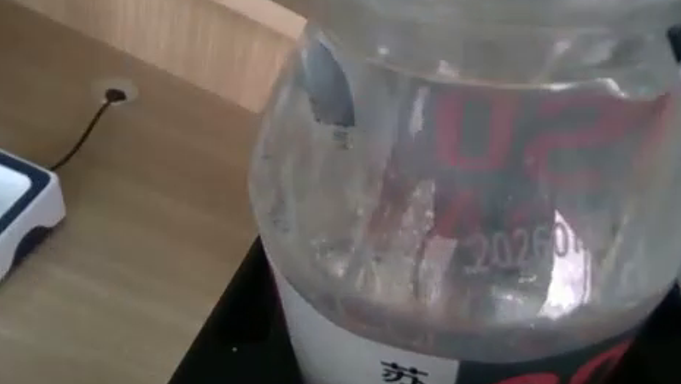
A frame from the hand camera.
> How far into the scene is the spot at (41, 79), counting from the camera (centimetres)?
63.3 cm
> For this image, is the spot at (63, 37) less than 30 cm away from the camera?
Nope
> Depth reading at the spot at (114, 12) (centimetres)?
67.6 cm
